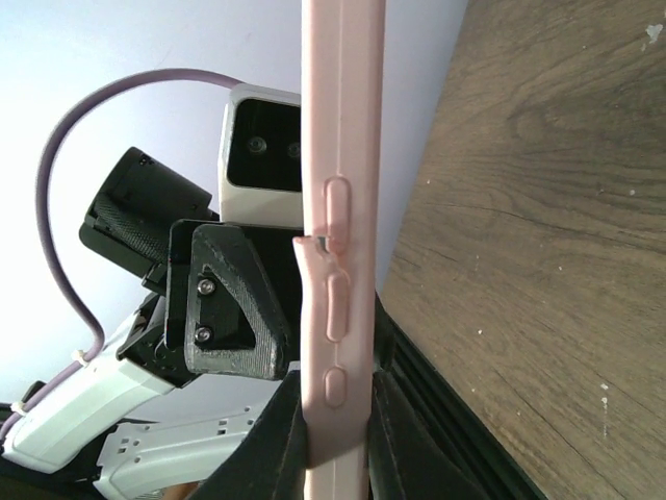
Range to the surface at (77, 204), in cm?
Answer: 61.4
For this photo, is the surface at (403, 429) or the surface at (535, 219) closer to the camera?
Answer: surface at (403, 429)
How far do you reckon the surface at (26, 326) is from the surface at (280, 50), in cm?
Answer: 59.0
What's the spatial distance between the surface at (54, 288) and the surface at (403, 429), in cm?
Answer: 72.1
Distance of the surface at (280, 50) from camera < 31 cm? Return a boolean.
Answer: false
